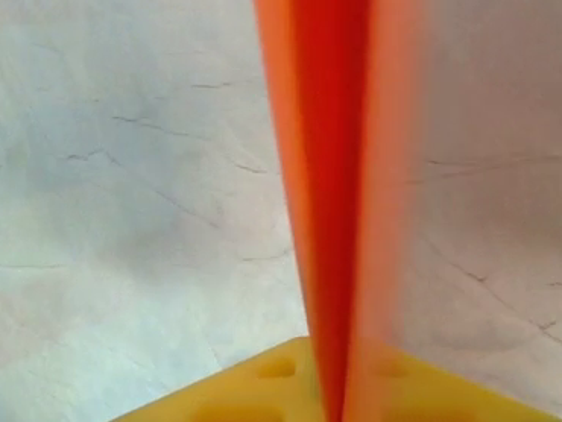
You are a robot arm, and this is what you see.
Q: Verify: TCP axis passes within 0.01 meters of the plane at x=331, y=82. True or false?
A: false
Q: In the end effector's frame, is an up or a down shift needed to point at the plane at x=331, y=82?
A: up
